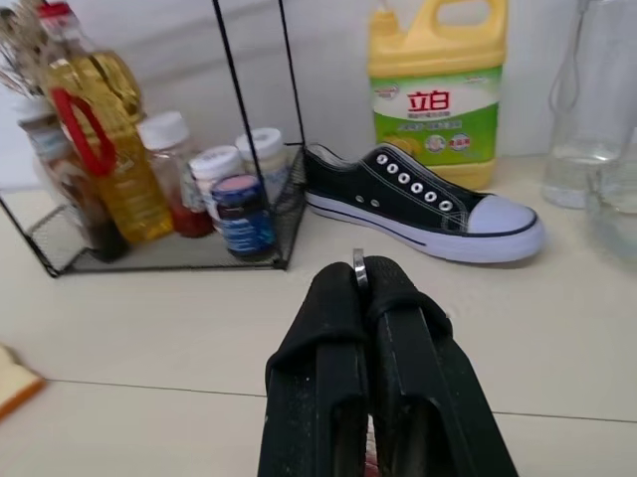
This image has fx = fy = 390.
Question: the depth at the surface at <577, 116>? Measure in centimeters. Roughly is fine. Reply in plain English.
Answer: The surface at <577, 116> sits 38 cm from the camera.

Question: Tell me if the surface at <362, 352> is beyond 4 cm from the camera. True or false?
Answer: True

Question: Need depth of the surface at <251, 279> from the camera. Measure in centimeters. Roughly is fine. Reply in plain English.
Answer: In camera coordinates, the surface at <251, 279> has a depth of 41 cm.

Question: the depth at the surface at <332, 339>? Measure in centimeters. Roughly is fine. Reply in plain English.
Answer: The camera sees the surface at <332, 339> at a depth of 6 cm.

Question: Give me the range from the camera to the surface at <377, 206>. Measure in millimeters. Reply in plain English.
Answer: From the viewpoint of this photo, the surface at <377, 206> is 419 mm away.

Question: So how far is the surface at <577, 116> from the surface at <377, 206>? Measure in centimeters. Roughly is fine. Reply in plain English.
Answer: In the real scene, the surface at <577, 116> and the surface at <377, 206> are separated by 21 cm, point to point.

